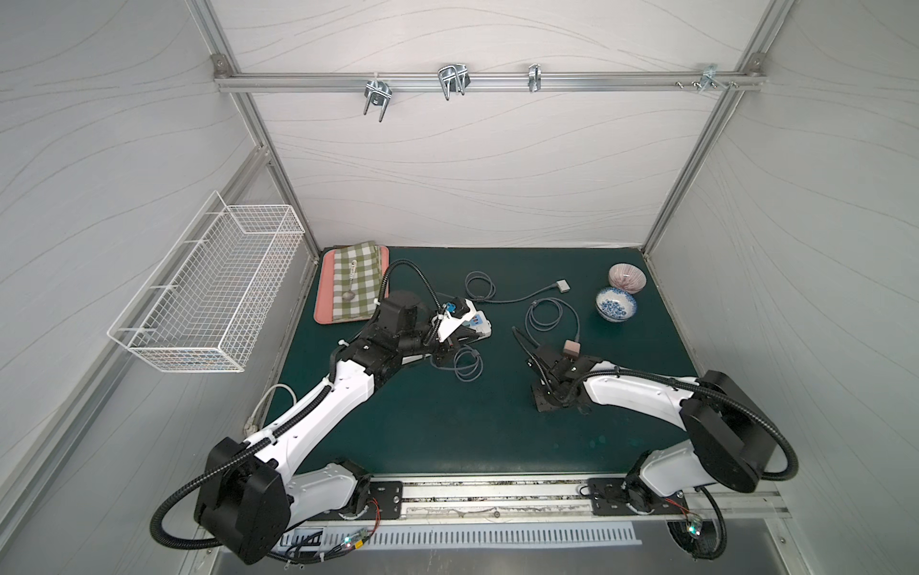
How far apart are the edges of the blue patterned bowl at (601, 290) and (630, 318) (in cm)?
11.5
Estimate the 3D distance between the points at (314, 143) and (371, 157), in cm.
15.2
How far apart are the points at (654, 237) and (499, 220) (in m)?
0.536
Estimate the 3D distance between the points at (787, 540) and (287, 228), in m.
1.214
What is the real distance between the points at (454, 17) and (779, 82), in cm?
72.7
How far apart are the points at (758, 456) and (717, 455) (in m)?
0.048
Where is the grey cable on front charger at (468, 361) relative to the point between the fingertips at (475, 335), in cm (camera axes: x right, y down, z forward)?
-1.6, 10.2, 19.9
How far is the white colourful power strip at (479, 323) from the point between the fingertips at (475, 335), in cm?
26.0
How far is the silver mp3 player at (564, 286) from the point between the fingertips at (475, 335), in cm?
47.4
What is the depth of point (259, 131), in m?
0.906
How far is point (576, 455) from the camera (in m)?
0.826
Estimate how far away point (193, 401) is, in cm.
71.0
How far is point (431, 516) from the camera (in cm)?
73.8
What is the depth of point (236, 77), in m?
0.802
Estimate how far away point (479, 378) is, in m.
0.903
